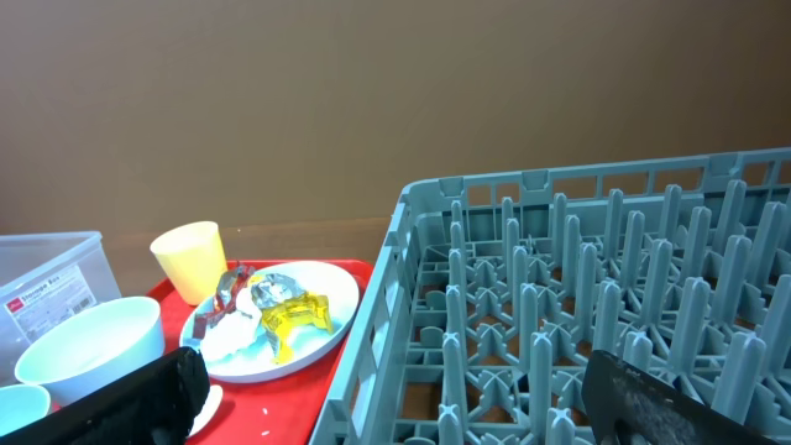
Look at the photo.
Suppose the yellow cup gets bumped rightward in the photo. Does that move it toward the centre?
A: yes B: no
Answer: A: yes
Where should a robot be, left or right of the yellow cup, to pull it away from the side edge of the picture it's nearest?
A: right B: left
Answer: A: right
